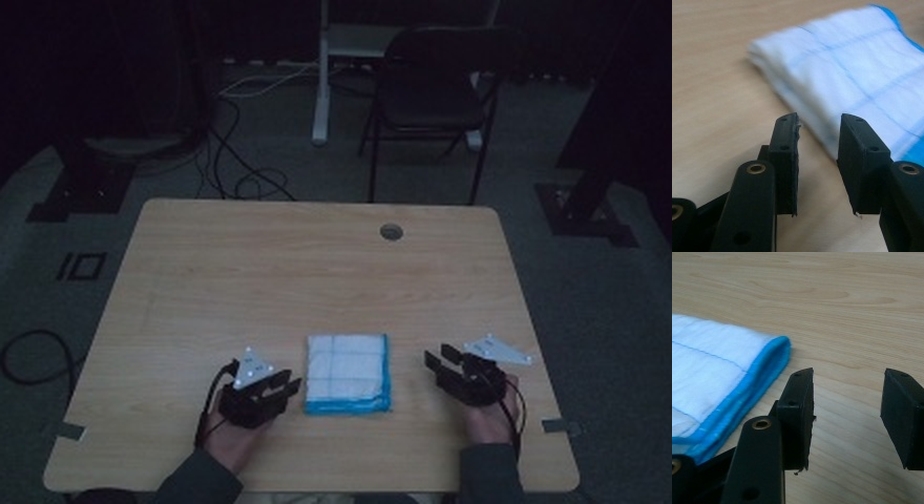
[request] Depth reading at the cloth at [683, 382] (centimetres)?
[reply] Roughly 17.4 centimeters from the viewpoint.
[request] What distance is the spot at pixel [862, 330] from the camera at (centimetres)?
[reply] The depth is 19.8 centimeters.
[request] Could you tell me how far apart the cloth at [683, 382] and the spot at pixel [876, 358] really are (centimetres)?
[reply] Best guess: 14.4 centimeters.
